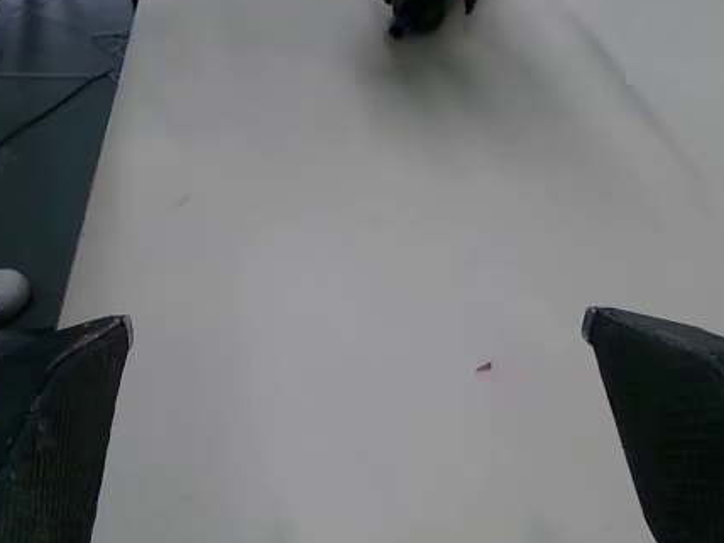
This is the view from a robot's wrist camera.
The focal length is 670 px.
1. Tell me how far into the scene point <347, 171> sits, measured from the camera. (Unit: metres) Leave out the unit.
0.312
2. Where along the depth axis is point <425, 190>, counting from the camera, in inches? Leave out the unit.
12.0
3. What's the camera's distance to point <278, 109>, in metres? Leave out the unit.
0.342
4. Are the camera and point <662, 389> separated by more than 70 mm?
yes
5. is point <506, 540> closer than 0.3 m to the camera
yes
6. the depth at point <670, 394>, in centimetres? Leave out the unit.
8.4
